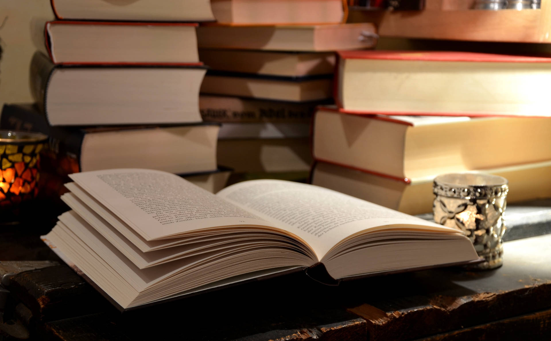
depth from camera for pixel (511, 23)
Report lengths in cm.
74.0 cm
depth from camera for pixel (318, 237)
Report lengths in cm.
57.7 cm
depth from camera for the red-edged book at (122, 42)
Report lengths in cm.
71.2 cm
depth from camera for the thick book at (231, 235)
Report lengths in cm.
53.8 cm
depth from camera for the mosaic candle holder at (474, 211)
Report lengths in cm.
62.2 cm
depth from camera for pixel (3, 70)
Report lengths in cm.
91.3 cm
